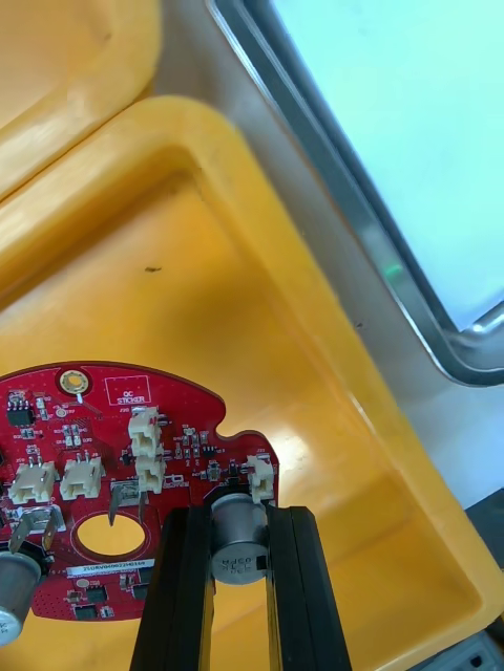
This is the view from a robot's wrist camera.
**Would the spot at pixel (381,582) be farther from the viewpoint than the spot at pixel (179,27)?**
yes

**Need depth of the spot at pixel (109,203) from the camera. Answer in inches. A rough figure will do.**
7

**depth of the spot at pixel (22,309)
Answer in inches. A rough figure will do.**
8

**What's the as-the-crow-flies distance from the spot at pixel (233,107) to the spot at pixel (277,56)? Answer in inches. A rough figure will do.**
1

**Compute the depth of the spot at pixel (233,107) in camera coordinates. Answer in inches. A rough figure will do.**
7

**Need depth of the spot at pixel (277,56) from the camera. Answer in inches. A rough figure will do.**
7

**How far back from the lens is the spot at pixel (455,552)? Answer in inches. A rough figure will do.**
8

